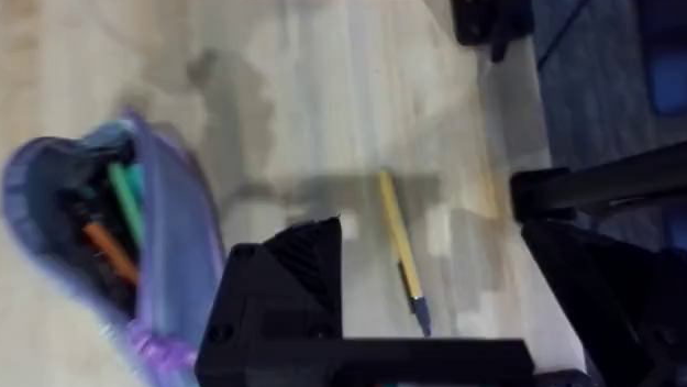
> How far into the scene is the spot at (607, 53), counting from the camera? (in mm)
Approximately 1278 mm.
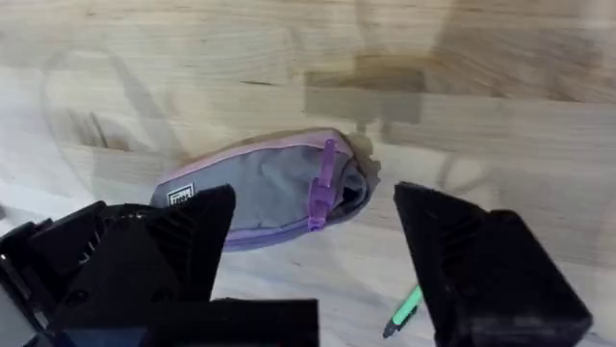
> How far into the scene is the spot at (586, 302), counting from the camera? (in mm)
Approximately 305 mm.
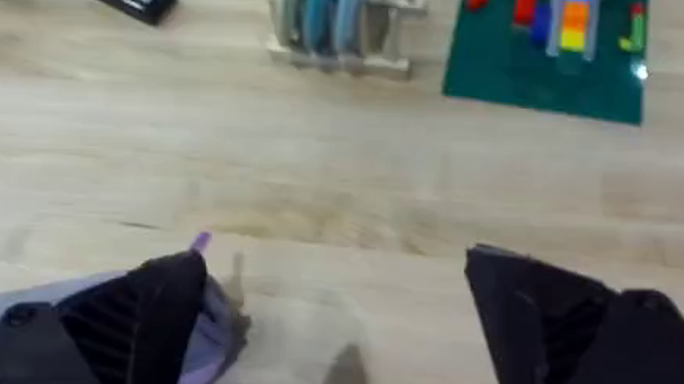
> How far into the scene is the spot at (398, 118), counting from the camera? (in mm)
Approximately 493 mm.
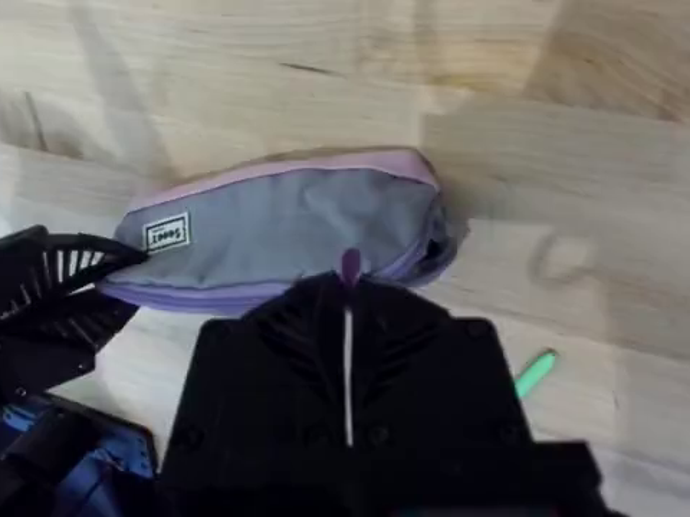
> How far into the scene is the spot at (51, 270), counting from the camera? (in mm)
Approximately 294 mm.
